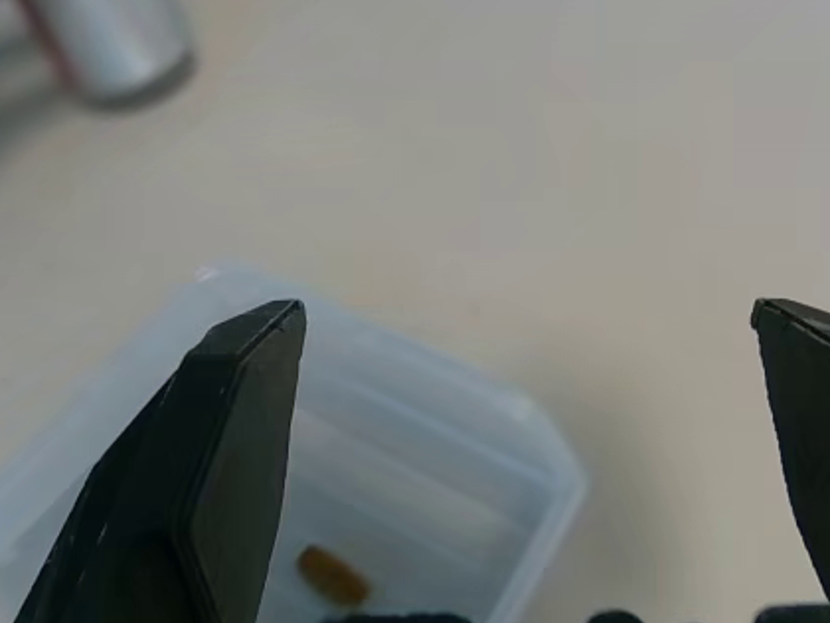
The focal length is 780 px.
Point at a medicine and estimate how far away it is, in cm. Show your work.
Pixel: (323, 574)
Endpoints: (301, 555), (362, 602)
Size in the image = sqrt((362 - 301)^2 + (602 - 555)^2) = 77 px
Physical size ≈ 2.0 cm
Distance = focal length * physical size / size in the image = 780 * 2.0 / 77 = 20.3 cm
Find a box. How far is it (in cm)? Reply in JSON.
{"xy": [439, 442], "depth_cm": 21.0}
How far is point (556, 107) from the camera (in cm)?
29.6
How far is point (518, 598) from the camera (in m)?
0.179
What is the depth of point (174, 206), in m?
0.285
